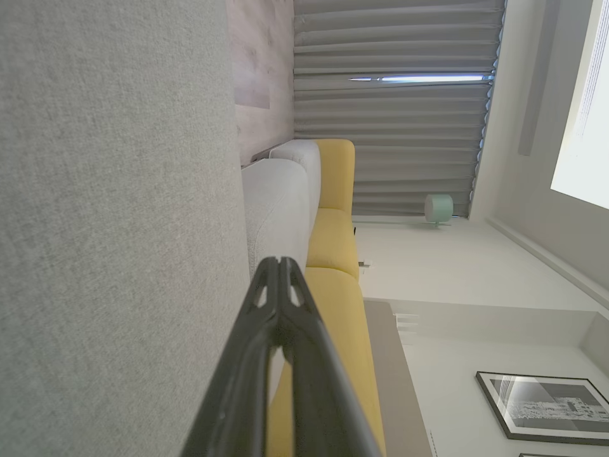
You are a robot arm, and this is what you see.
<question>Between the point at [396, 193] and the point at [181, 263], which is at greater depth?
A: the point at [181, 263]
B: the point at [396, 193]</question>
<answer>B</answer>
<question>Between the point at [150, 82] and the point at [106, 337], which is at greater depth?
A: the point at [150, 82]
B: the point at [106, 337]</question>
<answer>A</answer>
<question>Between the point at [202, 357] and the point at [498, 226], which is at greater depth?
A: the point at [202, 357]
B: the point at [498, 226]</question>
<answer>B</answer>
